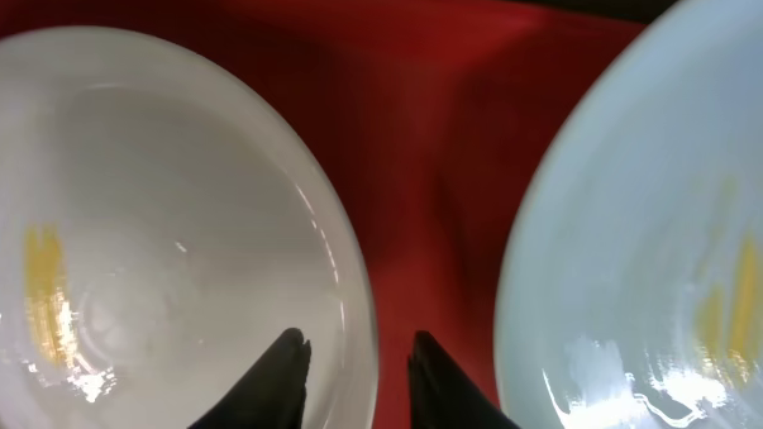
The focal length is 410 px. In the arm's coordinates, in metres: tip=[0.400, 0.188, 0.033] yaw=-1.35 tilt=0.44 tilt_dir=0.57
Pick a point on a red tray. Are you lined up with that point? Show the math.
Red tray: at (434, 138)
Spot straight below the gripper: (371, 308)
Gap right in the picture ≈ 0.018 m
Gap up in the picture ≈ 0.053 m
Picture right, in the arm's axes = (cos(yaw), sin(yaw)) = (cos(-1.35), sin(-1.35)) = (0.219, -0.976)
Picture up, in the arm's axes = (-sin(yaw), cos(yaw)) = (0.976, 0.219)
Move = gap right × picture right + gap up × picture up = 0.018 × (0.219, -0.976) + 0.053 × (0.976, 0.219) = (0.056, -0.006) m
Target = tip + move = (0.400, 0.188) + (0.056, -0.006) = (0.456, 0.182) m
Length of the move = √(0.056² + (-0.006)²) = 0.056 m
Lined up (within 0.02 m)? 0.056 ≥ 0.02, so no
